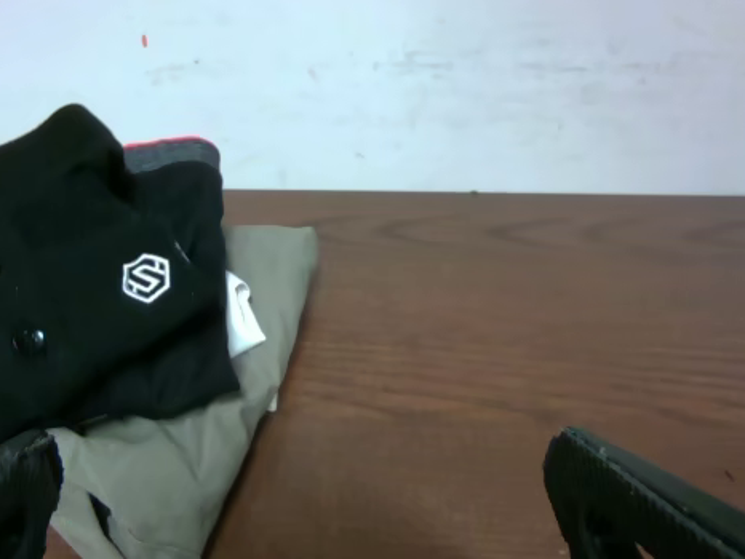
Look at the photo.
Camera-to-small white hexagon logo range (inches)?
around 9.3 inches

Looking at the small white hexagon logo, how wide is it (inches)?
around 0.8 inches

